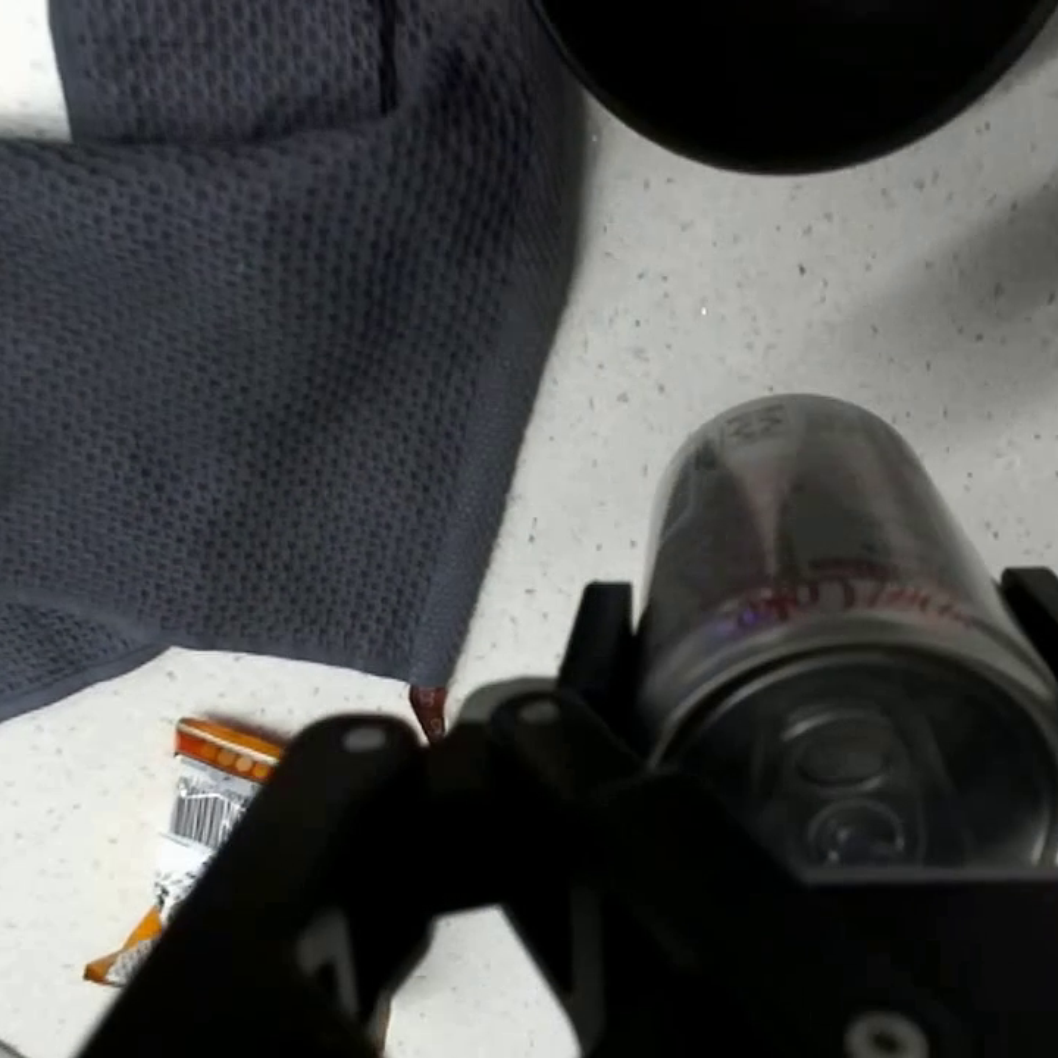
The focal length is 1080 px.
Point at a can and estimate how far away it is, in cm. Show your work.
Location: (847, 692)
Edges: (639, 638), (1018, 627)
Span in pixels = √((1018 − 639)² + (638 − 627)²) = 379 px
Actual span ≈ 4.5 cm
Depth = focal length × actual span / span in pixels = 1080 × 4.5 / 379 = 12.8 cm
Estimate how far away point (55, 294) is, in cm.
28.8
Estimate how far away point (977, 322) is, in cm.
30.8
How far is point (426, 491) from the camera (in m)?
0.33
